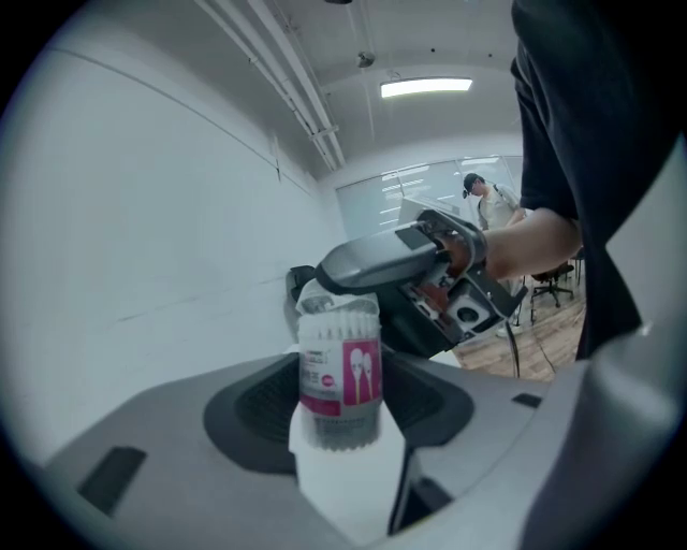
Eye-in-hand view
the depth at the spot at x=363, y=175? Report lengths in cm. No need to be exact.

around 247 centimeters

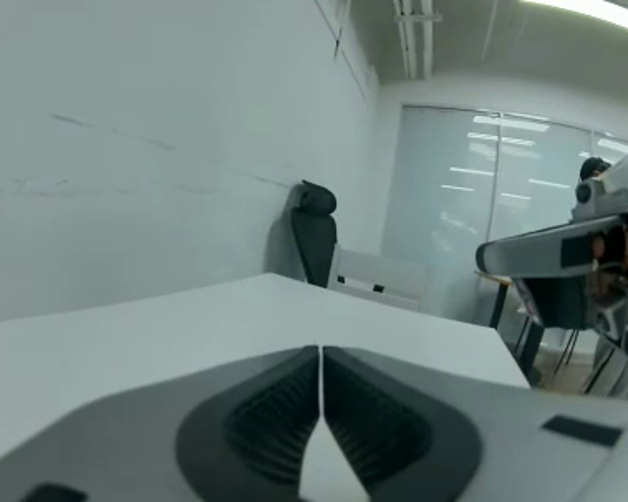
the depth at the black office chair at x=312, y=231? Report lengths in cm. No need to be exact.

around 128 centimeters

